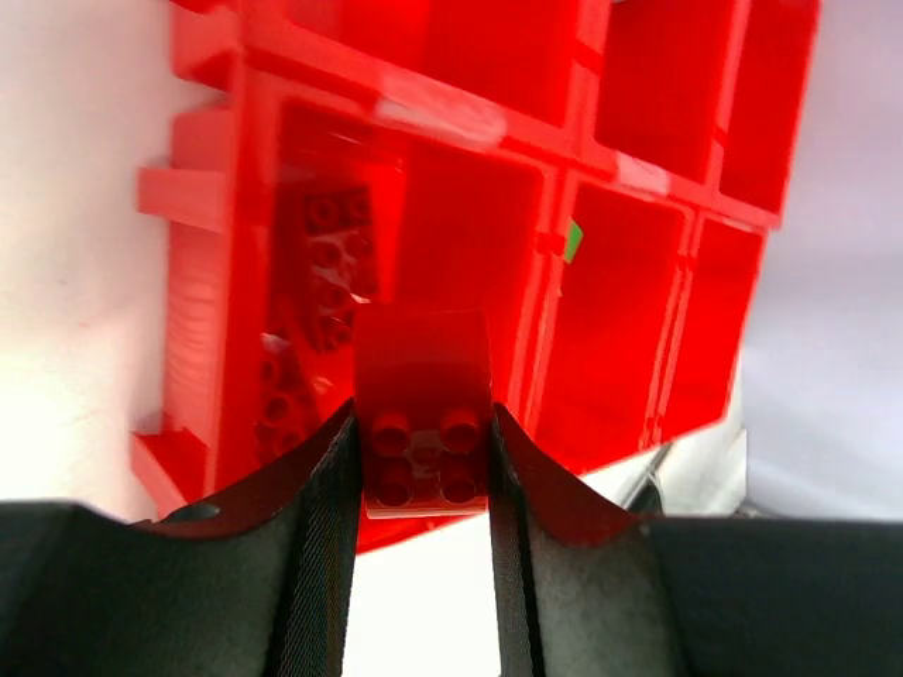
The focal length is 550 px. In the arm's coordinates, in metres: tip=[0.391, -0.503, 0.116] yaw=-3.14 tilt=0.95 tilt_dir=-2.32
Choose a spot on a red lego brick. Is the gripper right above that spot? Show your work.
Red lego brick: at (422, 402)
Spot straight below the gripper: (277, 347)
Gap right in the image ≈ -0.013 m, after correcting for the viewing angle (in raw pixels, the point is right of the landing spot)
Gap up in the image ≈ 0.008 m, after correcting for the viewing angle (in raw pixels, the point is below the landing spot)
Image right, in the arm's axes = (cos(yaw), sin(yaw)) = (cos(-3.14), sin(-3.14)) = (-1.000, -0.002)
Image up, in the arm's axes = (-sin(yaw), cos(yaw)) = (0.002, -1.000)
Move = gap right × image right + gap up × image up = -0.013 × (-1.000, -0.002) + 0.008 × (0.002, -1.000) = (0.013, -0.008) m
Goal = tip + move = (0.391, -0.503) + (0.013, -0.008) = (0.404, -0.511) m
Distance to move = √(0.013² + (-0.008)²) = 0.015 m
Lined up (within 0.02 m)? 0.015 < 0.02, so yes
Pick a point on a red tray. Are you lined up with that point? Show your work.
Red tray: at (213, 199)
Spot straight below the gripper: (277, 347)
Gap right in the image ≈ -0.041 m
Gap up in the image ≈ 0.054 m
Image right, in the arm's axes = (cos(yaw), sin(yaw)) = (cos(-3.14), sin(-3.14)) = (-1.000, -0.002)
Image up, in the arm's axes = (-sin(yaw), cos(yaw)) = (0.002, -1.000)
Move = gap right × image right + gap up × image up = -0.041 × (-1.000, -0.002) + 0.054 × (0.002, -1.000) = (0.041, -0.054) m
Goal = tip + move = (0.391, -0.503) + (0.041, -0.054) = (0.432, -0.557) m
Distance to move = √(0.041² + (-0.054)²) = 0.068 m
Lined up (within 0.02 m)? 0.068 ≥ 0.02, so no
